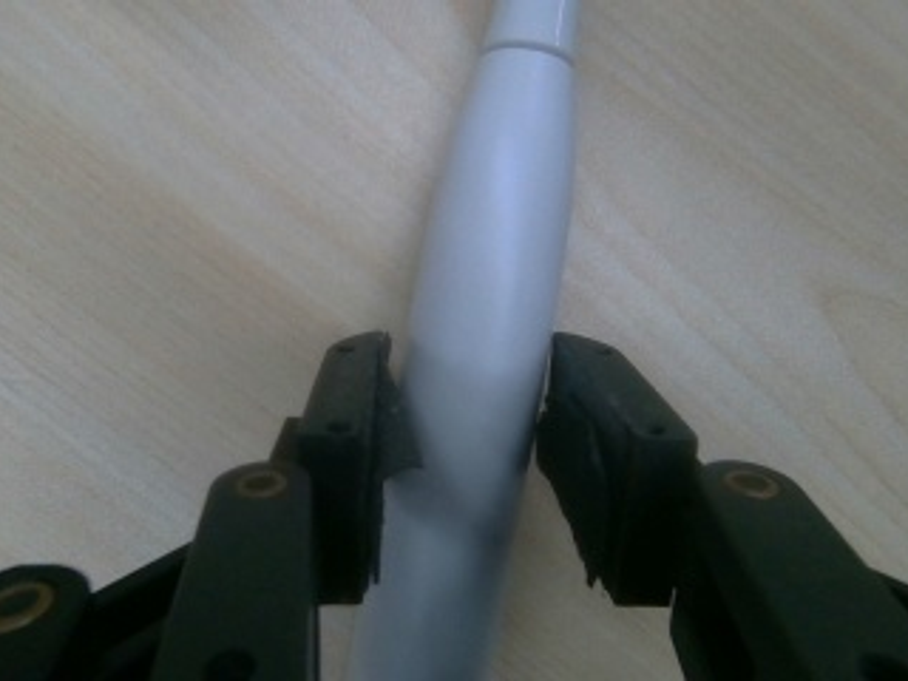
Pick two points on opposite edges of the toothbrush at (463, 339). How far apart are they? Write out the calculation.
Actual size ≈ 1.9 cm
Edges: (413, 331), (544, 354)
Size in pixels = sqrt((544 - 413)^2 + (354 - 331)^2) = 133 px
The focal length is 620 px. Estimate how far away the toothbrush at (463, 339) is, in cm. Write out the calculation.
Distance from the camera = focal length * actual size / size in pixels = 620 * 1.9 / 133 = 8.9 cm
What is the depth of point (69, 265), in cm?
12.0
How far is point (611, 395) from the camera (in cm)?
7.8
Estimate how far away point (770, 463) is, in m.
0.13
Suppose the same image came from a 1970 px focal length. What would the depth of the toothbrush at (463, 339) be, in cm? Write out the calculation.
Distance from the camera = focal length * actual size / size in pixels = 1970 * 1.9 / 133 = 28.1 cm
